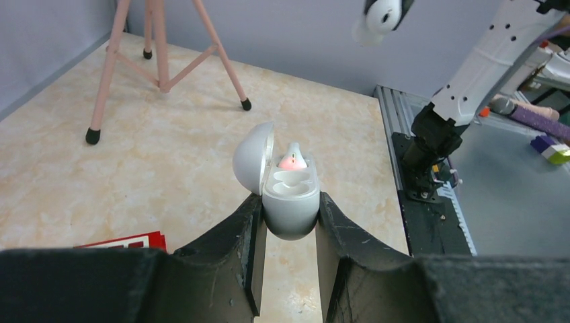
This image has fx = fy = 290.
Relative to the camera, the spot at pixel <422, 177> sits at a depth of 60 cm.
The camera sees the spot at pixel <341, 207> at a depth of 52 cm.
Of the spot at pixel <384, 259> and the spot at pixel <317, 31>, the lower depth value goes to the spot at pixel <384, 259>.
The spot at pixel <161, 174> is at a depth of 48 cm.
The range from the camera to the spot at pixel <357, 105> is 76 cm.
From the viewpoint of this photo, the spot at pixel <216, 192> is 48 cm away.
